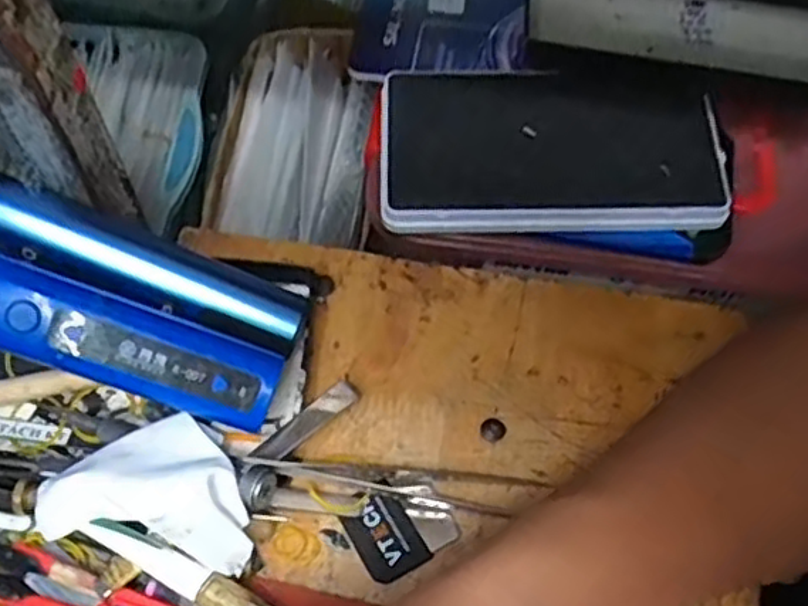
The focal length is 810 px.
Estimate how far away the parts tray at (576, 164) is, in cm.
44.2
